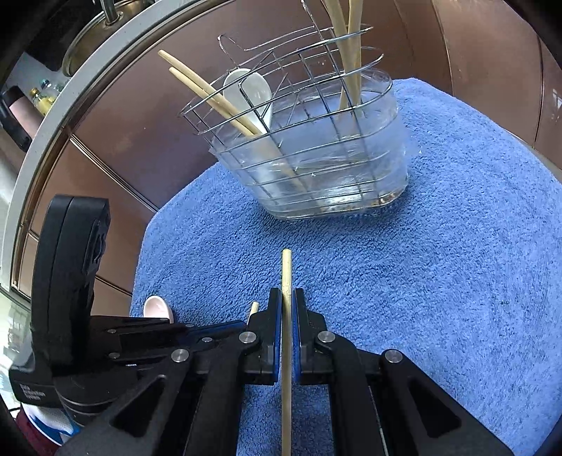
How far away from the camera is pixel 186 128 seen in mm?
314

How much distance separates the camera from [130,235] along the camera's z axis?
37.0 cm

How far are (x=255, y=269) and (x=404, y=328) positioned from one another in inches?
5.03

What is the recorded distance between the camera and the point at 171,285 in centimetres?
23.5

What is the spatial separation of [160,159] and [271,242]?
0.287m

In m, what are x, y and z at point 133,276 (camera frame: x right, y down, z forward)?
(-0.373, 0.092, 0.427)

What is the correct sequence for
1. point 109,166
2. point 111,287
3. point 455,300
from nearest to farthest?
point 455,300, point 109,166, point 111,287

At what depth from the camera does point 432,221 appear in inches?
5.22

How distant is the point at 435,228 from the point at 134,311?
37.8 centimetres

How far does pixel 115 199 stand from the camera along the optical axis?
1.024 feet

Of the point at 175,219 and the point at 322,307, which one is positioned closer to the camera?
the point at 322,307

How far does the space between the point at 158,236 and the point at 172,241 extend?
0.188ft

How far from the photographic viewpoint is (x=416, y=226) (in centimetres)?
13.8

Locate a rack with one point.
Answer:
(309, 147)

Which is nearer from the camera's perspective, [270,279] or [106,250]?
[270,279]

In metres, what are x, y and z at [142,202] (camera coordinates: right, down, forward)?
(-0.280, -0.070, 0.350)

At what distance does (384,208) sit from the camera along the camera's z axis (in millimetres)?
158

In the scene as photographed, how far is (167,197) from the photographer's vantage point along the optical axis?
0.372 meters
